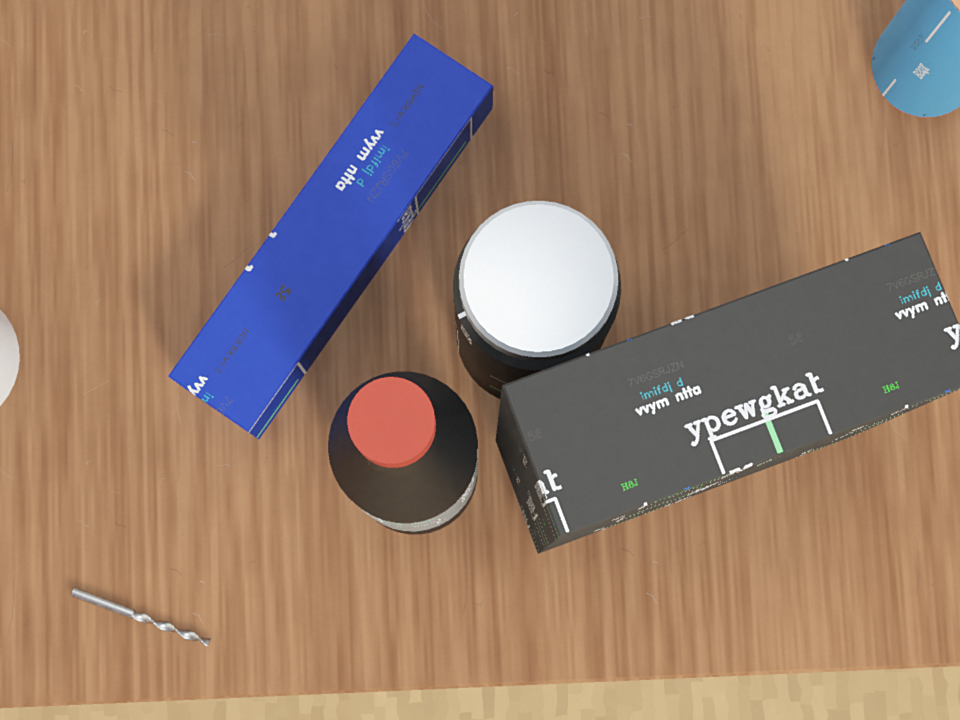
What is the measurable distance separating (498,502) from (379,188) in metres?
0.160

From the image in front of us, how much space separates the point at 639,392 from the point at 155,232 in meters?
0.318

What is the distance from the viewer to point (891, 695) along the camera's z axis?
160.6 cm

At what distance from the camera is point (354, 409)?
22.43 inches

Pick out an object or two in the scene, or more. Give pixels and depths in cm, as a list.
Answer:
- bottle (405,451): 56.8 cm

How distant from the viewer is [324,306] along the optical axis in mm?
771

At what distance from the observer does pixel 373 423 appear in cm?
56.9

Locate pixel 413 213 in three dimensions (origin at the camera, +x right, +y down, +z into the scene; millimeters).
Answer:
(-32, -71, 803)

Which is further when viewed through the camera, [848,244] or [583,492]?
[848,244]

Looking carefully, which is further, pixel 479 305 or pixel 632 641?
pixel 632 641

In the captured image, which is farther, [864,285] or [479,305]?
[479,305]

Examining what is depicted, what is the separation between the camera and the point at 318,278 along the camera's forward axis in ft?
2.534

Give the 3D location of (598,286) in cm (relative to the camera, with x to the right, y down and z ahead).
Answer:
(4.7, -2.9, 66.2)

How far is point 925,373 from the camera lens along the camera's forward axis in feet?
1.952

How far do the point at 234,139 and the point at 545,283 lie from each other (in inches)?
9.10

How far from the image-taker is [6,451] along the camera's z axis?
0.799 m

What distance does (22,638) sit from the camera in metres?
0.786

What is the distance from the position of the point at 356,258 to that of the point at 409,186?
42 millimetres
